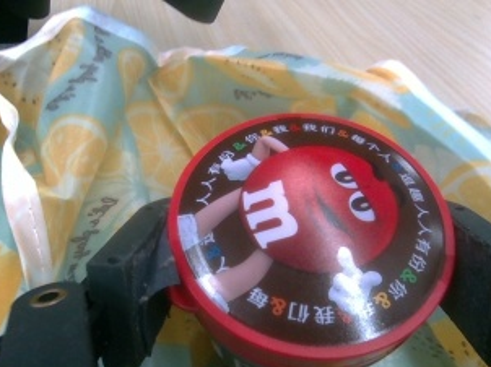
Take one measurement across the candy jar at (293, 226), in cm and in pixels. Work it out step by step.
True size ≈ 6.2 cm
Endpoints: (221, 135), (391, 351)
Apparent size = √((391 − 221)² + (351 − 135)²) = 275 px
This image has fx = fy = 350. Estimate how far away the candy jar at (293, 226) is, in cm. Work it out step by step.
Depth = focal length × true size / apparent size = 350 × 6.2 / 275 = 7.9 cm
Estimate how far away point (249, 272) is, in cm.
7.2
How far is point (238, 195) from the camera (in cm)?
8.2
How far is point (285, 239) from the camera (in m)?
0.08
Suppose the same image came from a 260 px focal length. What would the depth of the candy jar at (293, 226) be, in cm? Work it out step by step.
Depth = focal length × true size / apparent size = 260 × 6.2 / 275 = 5.9 cm
